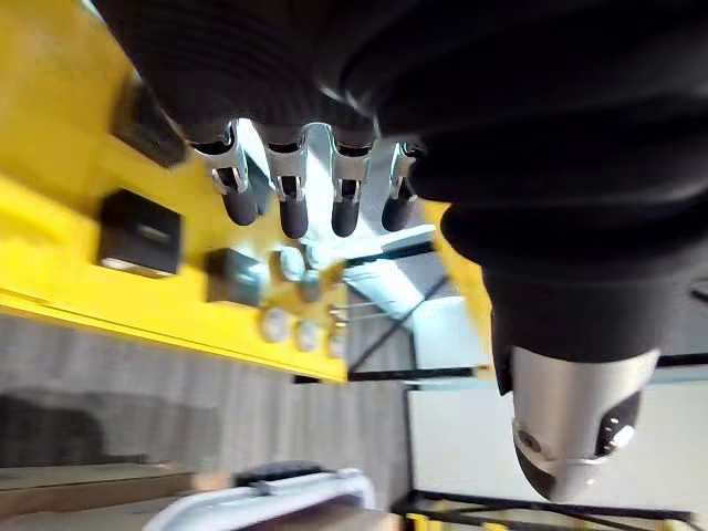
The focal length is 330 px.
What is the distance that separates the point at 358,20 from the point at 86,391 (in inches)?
35.58

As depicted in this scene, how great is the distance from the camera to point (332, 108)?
0.083 meters

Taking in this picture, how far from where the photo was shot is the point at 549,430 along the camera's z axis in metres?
0.162

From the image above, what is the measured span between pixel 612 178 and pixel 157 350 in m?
1.020

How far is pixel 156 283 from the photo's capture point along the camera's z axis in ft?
2.064

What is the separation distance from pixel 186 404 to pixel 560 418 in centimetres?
102.4

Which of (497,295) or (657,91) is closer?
(657,91)

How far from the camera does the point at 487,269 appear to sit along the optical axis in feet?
0.276

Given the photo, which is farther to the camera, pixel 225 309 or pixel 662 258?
pixel 225 309

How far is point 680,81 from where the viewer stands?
0.137 ft

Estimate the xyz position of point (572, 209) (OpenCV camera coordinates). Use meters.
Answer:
(0.040, -0.013, 0.063)

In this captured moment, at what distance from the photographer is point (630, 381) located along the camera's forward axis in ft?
0.394

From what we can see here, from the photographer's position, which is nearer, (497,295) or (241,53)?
(241,53)

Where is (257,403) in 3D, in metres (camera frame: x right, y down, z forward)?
(-0.382, 0.463, 1.230)

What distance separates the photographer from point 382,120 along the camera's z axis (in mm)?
68

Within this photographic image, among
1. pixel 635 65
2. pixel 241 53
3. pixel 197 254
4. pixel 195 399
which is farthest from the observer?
pixel 195 399

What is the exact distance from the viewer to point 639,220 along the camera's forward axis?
0.061m

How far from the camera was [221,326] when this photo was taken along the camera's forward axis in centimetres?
75.7

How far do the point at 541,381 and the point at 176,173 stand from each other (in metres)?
0.753

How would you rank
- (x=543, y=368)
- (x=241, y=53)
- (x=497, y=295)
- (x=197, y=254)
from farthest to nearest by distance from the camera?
(x=197, y=254), (x=543, y=368), (x=497, y=295), (x=241, y=53)

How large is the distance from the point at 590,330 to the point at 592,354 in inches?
0.84

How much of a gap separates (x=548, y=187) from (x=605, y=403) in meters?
0.119

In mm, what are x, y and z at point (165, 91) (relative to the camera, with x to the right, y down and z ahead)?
(-46, -43, 78)
